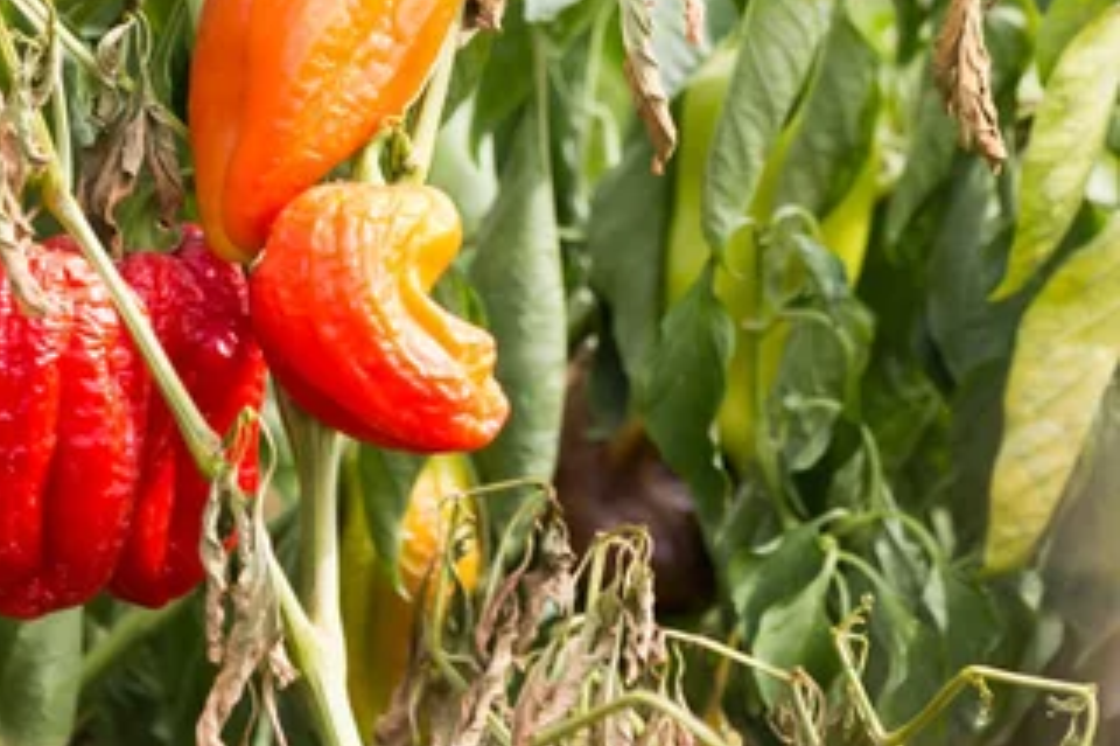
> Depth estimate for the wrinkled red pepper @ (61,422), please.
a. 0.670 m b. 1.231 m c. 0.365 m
b
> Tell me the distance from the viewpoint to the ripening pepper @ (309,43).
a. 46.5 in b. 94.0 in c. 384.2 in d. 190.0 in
a
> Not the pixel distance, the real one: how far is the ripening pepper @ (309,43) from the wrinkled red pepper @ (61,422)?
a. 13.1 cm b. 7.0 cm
a
